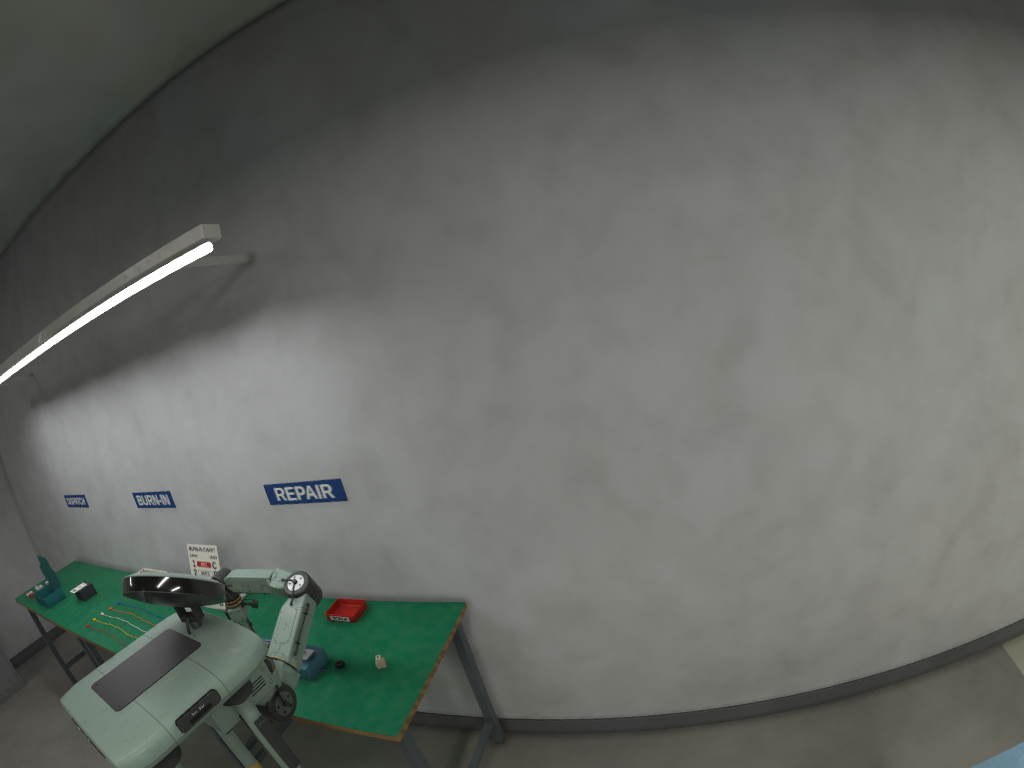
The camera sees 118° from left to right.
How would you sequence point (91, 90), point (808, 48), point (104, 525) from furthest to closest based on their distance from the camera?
point (104, 525)
point (91, 90)
point (808, 48)

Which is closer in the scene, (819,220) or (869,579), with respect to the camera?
(819,220)

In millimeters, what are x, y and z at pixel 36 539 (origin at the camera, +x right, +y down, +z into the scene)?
(-4195, 1372, 2773)

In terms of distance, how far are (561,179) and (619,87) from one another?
31.7cm

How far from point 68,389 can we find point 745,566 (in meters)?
3.428

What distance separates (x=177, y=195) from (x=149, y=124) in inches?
17.02

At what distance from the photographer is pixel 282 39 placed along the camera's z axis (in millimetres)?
1326

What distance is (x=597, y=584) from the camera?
5.088 ft

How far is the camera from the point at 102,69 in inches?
45.00

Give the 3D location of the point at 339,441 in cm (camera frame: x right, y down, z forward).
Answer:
(-59.7, 19.9, 163.6)

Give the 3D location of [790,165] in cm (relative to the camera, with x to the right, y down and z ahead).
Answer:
(76.2, -59.8, 111.7)

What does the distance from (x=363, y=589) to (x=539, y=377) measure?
1131mm

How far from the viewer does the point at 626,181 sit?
1236 mm

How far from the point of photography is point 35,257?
6.297 ft

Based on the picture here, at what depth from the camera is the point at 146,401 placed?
1862 mm

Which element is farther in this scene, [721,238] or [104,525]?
[104,525]

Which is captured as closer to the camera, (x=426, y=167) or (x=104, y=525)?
(x=426, y=167)

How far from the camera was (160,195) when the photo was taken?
1.587 m

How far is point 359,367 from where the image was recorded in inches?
60.93

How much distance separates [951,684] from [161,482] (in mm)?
3716

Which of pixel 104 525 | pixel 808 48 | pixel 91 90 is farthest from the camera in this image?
pixel 104 525

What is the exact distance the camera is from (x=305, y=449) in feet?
5.517

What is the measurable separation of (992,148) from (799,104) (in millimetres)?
737
